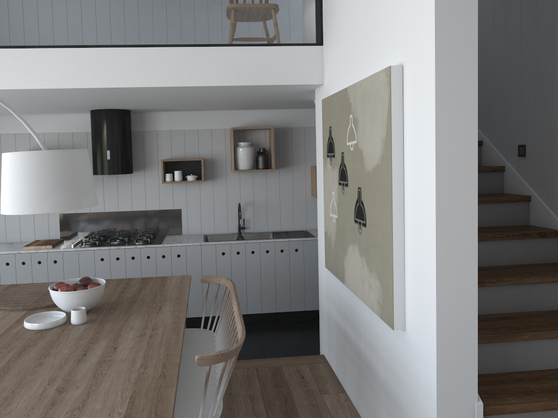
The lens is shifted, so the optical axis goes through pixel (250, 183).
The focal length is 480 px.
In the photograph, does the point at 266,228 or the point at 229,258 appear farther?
the point at 266,228

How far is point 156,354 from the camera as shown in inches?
85.3

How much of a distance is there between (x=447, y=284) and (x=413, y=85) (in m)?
0.84

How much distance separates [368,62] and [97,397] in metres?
2.07

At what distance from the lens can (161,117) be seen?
5400 millimetres

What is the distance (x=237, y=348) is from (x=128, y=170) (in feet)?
11.0

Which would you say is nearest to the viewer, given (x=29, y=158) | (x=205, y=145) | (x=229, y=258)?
(x=29, y=158)

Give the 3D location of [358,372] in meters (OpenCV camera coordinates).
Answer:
(0.67, 1.18, 2.99)

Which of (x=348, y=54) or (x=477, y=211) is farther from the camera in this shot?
(x=348, y=54)

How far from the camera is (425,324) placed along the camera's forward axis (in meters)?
2.03

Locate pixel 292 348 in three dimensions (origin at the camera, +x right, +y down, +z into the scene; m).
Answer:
(0.38, 1.51, 4.40)

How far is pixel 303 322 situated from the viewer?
5064mm

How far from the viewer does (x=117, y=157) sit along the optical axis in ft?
16.3

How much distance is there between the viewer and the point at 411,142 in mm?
2115

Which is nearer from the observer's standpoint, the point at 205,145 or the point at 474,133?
the point at 474,133

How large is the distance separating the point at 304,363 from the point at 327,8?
268cm

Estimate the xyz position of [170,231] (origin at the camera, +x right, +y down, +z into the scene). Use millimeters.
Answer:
(-917, 544, 5467)

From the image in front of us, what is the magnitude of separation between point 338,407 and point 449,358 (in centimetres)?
137

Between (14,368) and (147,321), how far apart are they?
2.33ft

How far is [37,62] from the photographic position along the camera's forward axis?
3.43m

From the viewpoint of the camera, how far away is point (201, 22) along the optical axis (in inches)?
141

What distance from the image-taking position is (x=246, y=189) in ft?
18.1

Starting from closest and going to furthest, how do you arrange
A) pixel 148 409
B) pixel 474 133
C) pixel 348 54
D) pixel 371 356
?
1. pixel 148 409
2. pixel 474 133
3. pixel 371 356
4. pixel 348 54
